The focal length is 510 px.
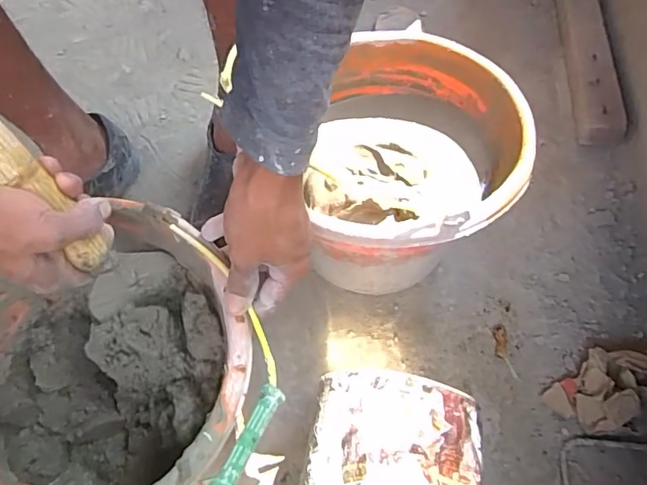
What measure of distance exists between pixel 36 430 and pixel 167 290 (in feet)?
0.572

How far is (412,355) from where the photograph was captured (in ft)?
1.914

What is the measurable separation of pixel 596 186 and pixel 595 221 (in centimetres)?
6.3

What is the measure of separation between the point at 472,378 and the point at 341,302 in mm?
170

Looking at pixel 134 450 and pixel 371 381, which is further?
pixel 134 450

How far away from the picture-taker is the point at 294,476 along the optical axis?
51.2 cm

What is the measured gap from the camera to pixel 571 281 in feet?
2.086

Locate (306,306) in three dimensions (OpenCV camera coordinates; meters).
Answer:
(-0.020, 0.077, 0.609)

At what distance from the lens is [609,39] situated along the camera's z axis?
0.819 m

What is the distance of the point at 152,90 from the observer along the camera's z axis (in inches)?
31.79

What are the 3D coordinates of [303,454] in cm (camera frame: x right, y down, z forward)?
(-2.1, 21.9, 52.2)

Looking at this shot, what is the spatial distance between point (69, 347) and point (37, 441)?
88 mm

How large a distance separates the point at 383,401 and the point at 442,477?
0.074m

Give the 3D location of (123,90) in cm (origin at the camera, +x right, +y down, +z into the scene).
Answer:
(-31.6, -24.0, 80.2)

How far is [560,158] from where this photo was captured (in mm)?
733

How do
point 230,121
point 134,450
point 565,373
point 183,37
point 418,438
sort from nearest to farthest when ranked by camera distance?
point 230,121
point 418,438
point 134,450
point 565,373
point 183,37

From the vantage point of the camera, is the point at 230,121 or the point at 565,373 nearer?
the point at 230,121

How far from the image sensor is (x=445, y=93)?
600 millimetres

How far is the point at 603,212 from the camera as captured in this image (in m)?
0.684

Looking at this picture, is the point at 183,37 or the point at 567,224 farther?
the point at 183,37

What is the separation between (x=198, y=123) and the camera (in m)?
0.771

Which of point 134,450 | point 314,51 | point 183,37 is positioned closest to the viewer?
point 314,51

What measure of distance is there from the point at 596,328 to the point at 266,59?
508 millimetres
